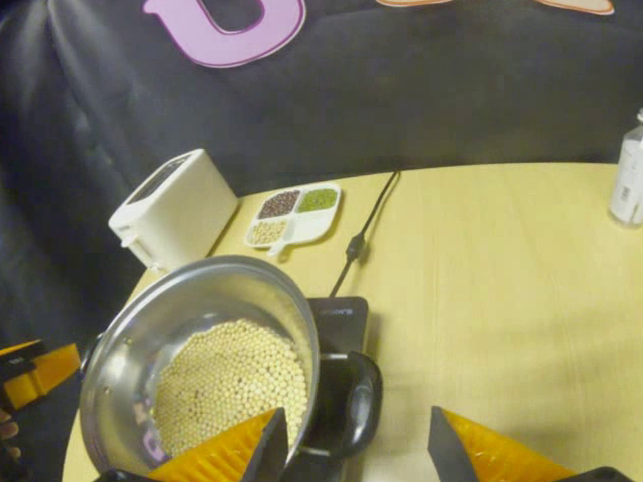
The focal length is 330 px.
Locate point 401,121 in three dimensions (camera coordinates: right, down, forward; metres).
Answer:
(0.121, -0.223, 0.478)

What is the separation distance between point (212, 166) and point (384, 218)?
0.312 m

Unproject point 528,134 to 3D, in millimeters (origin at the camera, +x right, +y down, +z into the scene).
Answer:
(327, -215, 428)

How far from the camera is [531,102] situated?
384 millimetres

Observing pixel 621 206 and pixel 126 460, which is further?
pixel 621 206

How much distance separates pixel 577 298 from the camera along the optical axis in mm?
261

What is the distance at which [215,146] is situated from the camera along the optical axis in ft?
1.881

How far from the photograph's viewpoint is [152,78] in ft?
1.562

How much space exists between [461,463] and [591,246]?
37.1 centimetres

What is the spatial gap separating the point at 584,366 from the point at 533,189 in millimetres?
316

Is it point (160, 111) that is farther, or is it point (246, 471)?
point (160, 111)

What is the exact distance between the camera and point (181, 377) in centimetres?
27.3

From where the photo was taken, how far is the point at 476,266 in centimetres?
34.3

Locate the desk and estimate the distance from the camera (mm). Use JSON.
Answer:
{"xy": [542, 298], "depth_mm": 280}

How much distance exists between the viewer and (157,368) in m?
0.286

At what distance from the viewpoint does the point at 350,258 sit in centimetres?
38.4

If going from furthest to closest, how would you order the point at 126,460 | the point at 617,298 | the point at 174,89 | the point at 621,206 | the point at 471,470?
the point at 174,89, the point at 621,206, the point at 617,298, the point at 126,460, the point at 471,470

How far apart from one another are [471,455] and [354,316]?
201 mm

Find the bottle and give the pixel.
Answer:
[637,171]
